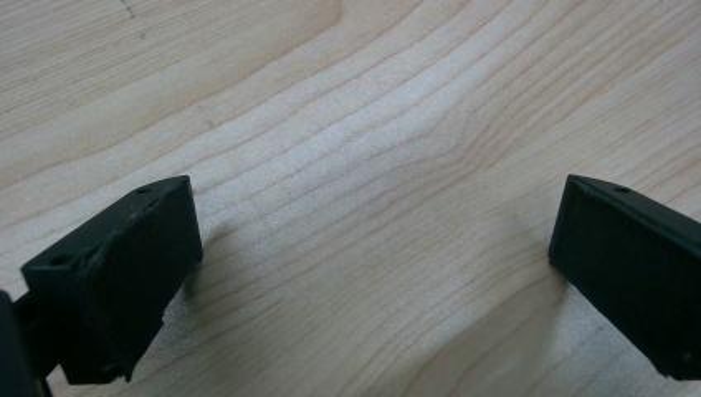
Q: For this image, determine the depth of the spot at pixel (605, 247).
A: Approximately 2.8 in.
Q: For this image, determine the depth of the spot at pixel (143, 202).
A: Approximately 2.7 in.
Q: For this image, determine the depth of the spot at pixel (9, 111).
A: Approximately 4.4 in.
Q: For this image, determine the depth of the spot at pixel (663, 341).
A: Approximately 2.4 in.
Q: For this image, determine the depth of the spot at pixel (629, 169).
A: Approximately 4.3 in.
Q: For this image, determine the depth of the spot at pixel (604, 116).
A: Approximately 4.6 in.
